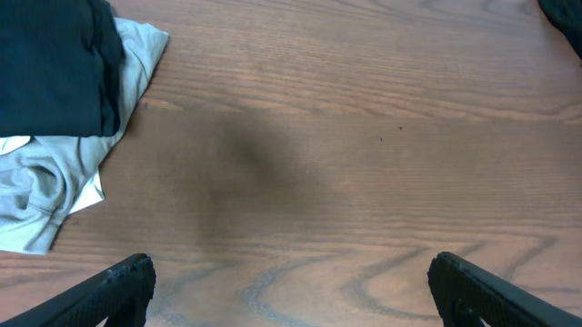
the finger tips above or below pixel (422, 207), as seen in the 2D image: below
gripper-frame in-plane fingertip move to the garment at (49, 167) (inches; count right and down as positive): [-8.5, 1.7]
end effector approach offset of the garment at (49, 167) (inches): 6.3
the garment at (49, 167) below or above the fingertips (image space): above
